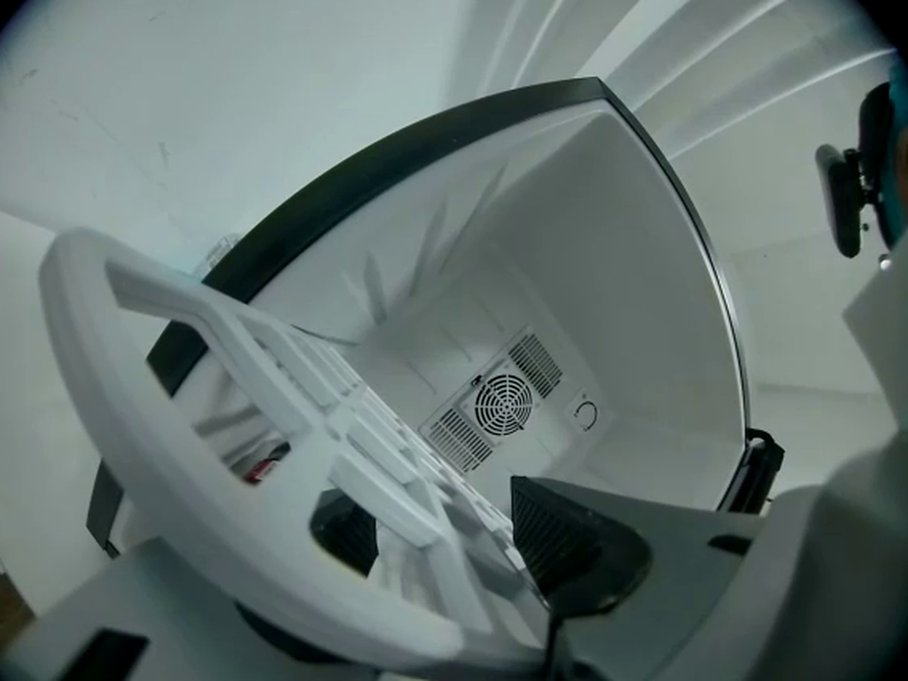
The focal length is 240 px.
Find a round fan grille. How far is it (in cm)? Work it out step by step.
Pixel: (504, 405)
Endpoints: (503, 374), (503, 435)
Apparent size = 435 - 374 = 61 px
Physical size ~ 8.2 cm
Distance from the camera = focal length * physical size / apparent size = 240 * 8.2 / 61 = 32.3 cm
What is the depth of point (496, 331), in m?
0.30
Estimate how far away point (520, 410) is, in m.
0.31
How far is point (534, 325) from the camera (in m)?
0.31
